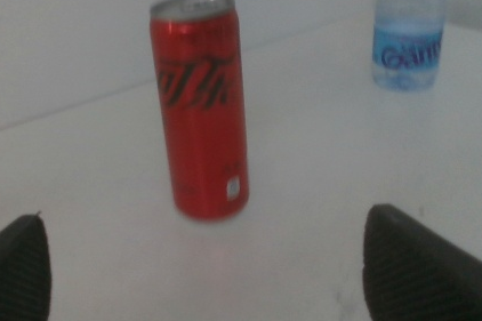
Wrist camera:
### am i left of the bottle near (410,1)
yes

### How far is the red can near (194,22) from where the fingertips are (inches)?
7.3 in

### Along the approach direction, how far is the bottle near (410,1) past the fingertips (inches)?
14.6 in

